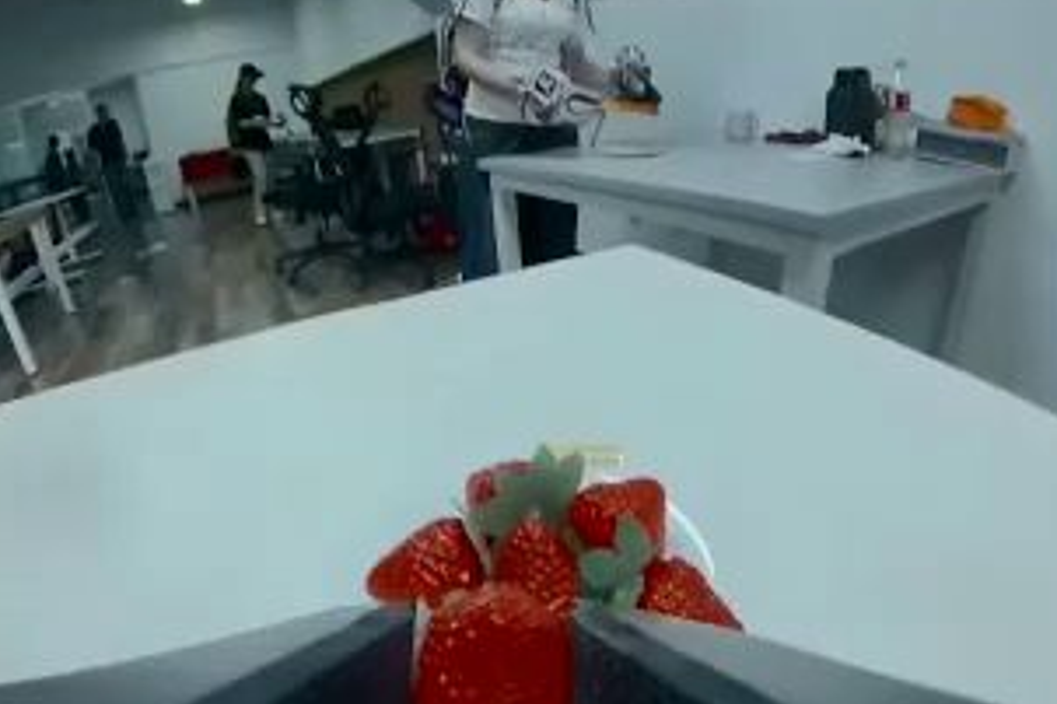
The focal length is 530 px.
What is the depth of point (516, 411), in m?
0.27
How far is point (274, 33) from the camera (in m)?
5.16
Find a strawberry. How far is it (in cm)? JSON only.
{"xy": [439, 565], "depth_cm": 13.7}
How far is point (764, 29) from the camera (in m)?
1.47
